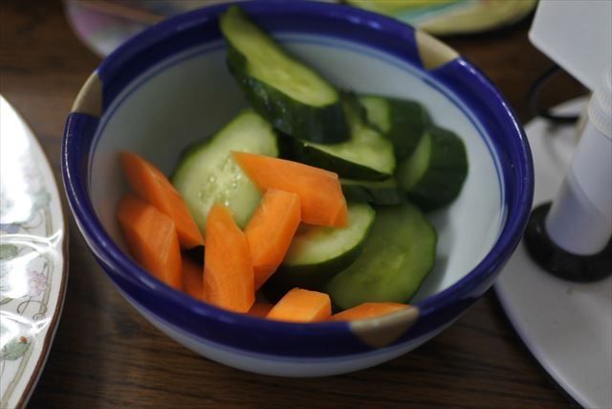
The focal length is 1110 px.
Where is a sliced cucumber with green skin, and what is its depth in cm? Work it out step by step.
Pixel: (281, 83)
Opposite edges: (219, 18), (338, 141)
Span in pixels = sqrt((338 - 219)**2 + (141 - 18)**2) = 171 px
Real span ~ 5.2 cm
Depth = focal length * real span / span in pixels = 1110 * 5.2 / 171 = 33.8 cm
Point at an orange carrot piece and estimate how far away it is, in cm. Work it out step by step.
Pixel: (301, 184)
Opposite edges: (232, 152), (346, 212)
Span in pixels = sqrt((346 - 232)**2 + (212 - 152)**2) = 129 px
Real span ~ 3.7 cm
Depth = focal length * real span / span in pixels = 1110 * 3.7 / 129 = 31.8 cm
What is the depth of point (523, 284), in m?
0.339
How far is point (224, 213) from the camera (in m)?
0.317
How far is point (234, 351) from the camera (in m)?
0.275
